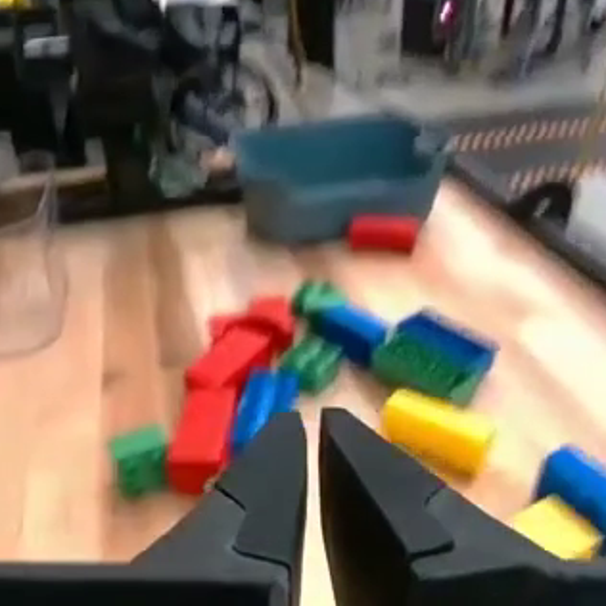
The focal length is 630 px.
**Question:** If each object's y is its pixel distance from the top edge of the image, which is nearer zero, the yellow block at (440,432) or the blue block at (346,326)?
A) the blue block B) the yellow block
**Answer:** A) the blue block

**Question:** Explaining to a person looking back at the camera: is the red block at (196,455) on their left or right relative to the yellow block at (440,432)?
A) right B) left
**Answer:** A) right

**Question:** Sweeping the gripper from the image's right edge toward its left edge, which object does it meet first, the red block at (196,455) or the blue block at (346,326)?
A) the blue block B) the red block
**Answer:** A) the blue block

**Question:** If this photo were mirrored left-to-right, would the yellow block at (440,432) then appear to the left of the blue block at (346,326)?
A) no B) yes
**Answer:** B) yes

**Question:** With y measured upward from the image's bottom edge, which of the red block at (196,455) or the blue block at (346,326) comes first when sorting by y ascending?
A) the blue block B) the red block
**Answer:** B) the red block

